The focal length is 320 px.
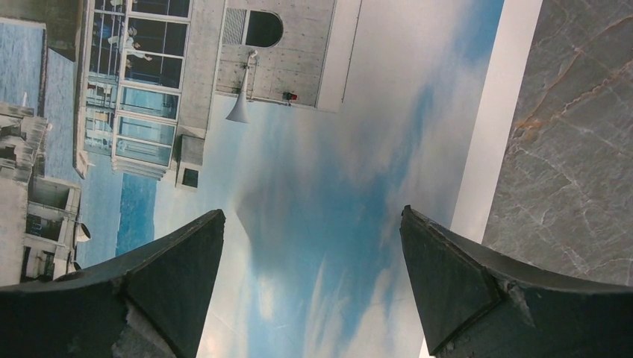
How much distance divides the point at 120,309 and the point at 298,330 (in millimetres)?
112

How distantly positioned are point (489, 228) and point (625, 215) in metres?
0.052

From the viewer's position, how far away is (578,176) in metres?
0.135

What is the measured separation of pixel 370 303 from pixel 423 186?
6.2 cm

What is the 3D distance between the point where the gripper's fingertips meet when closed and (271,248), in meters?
0.031

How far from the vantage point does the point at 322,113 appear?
0.153 meters

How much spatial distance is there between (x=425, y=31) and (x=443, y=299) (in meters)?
0.111

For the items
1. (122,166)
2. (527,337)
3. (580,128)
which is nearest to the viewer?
(527,337)

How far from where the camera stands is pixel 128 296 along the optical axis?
0.237 feet

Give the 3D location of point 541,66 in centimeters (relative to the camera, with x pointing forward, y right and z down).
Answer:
(13.4, 9.5, -4.8)

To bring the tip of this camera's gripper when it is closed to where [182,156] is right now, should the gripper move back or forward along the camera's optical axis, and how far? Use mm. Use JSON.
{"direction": "forward", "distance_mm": 20}

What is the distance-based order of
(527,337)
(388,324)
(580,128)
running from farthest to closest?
1. (388,324)
2. (580,128)
3. (527,337)

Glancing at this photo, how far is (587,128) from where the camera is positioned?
0.133 m

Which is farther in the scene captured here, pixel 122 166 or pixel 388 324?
pixel 122 166

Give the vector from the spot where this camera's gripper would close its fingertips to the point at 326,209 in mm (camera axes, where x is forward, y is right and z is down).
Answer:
(8, 7, -2)

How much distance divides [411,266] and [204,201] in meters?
0.108

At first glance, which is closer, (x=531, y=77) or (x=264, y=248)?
(x=531, y=77)

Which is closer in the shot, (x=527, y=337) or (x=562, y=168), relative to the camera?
(x=527, y=337)

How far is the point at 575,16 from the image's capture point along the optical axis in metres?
0.131

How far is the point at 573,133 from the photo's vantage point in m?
0.134

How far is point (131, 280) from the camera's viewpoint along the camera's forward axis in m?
0.073

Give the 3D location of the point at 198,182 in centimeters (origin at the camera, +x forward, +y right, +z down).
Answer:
(16.9, -6.1, 0.1)

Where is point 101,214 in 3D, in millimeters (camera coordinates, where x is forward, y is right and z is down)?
(184, -122, 20)

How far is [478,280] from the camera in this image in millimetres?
78

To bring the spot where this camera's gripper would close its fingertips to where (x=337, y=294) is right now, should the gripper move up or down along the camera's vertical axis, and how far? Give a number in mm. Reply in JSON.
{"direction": "down", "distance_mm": 40}

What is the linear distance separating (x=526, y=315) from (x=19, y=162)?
25.9 cm

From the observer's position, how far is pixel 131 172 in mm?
177
